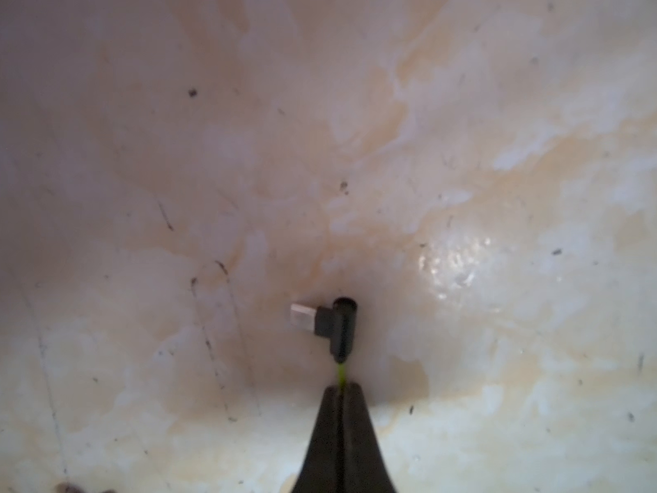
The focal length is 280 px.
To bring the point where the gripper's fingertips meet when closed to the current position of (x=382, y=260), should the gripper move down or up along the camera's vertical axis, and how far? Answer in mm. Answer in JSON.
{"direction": "up", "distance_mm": 46}

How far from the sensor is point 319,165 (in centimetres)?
7.6

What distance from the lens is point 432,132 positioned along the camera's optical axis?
0.07 m

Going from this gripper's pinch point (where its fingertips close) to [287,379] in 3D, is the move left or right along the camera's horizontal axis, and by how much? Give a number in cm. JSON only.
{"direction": "left", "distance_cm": 1.8}

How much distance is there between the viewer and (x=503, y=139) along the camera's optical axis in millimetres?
71

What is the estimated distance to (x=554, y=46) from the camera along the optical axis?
0.06m

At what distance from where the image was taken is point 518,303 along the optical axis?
8.4cm

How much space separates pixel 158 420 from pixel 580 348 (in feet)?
0.49

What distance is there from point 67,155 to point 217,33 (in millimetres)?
53

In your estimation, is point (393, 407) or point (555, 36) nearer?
point (555, 36)

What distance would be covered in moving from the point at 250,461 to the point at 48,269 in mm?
94

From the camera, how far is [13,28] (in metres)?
0.07

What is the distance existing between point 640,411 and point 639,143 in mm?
86

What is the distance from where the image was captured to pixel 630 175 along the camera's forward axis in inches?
2.79

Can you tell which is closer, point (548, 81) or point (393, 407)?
point (548, 81)

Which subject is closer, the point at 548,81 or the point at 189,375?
the point at 548,81

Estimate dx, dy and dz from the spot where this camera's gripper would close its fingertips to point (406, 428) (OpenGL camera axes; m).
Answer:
(0.024, -0.012, -0.004)

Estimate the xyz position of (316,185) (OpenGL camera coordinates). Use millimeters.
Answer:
(-3, 16, -78)

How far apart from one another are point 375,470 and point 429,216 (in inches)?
2.37

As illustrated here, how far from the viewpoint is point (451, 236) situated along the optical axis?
3.12 inches

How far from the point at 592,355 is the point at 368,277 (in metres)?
0.08

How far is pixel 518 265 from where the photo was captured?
0.263ft

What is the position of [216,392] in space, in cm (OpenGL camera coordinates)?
(-4.0, -4.9, -10.1)

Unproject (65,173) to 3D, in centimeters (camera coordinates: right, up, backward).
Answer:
(-7.5, 2.0, -8.2)

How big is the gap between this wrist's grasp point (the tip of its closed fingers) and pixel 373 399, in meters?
0.01
